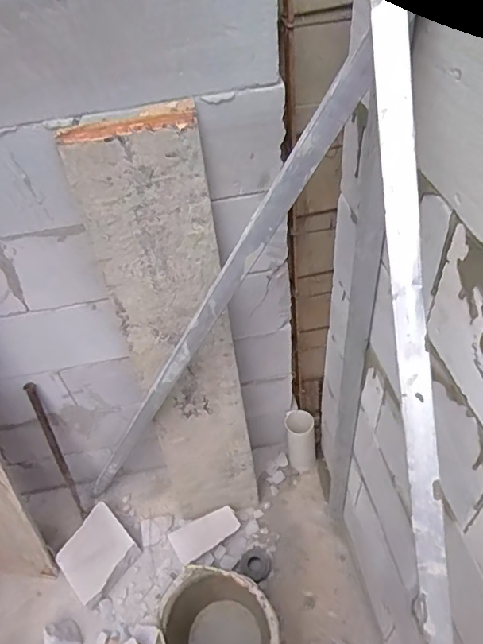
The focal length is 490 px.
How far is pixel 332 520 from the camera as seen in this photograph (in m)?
1.471

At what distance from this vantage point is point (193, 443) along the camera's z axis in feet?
4.321

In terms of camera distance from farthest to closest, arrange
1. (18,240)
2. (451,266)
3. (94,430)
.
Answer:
(94,430)
(18,240)
(451,266)

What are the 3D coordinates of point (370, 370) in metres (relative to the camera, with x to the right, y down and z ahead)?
(0.252, 0.094, 0.959)

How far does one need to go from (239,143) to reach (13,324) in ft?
2.081

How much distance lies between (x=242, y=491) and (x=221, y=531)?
0.127m

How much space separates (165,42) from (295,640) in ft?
4.606

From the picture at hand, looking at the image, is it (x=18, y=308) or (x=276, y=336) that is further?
(x=276, y=336)

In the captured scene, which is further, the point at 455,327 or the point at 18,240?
the point at 18,240

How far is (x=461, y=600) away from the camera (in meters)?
0.732

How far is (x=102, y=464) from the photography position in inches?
60.26

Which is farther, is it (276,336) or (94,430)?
(94,430)

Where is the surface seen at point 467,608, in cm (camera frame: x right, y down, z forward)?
(33.0, 41.8, 71.7)

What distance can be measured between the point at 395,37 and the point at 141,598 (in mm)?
1429

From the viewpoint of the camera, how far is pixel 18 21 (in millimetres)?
685

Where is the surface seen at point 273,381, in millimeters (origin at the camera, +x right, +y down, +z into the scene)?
(90, 166, 1375)

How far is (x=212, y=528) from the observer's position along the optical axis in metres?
1.418

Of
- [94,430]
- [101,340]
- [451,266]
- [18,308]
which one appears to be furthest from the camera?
[94,430]

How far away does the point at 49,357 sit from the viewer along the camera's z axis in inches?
46.51

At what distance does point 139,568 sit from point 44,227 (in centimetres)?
102.8

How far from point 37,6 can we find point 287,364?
0.958m

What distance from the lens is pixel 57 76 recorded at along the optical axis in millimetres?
743

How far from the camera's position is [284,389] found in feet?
4.620
